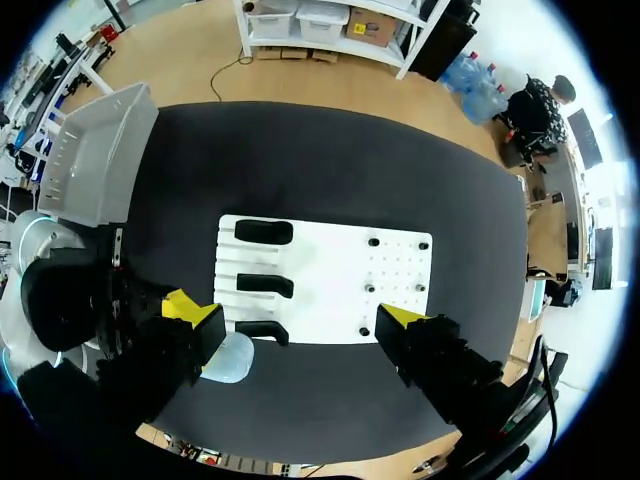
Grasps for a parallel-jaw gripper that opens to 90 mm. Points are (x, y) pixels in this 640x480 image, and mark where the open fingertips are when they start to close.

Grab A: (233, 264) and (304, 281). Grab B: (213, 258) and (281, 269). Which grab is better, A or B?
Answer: A

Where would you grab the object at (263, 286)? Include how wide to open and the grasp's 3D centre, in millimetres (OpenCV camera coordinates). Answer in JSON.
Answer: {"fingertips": [[265, 299], [267, 265]], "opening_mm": 41, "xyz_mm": [-49, 58, 243]}

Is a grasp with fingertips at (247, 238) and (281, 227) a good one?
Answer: No

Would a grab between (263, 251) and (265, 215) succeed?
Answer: Yes

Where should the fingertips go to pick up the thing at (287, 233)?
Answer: [[263, 253], [266, 213]]

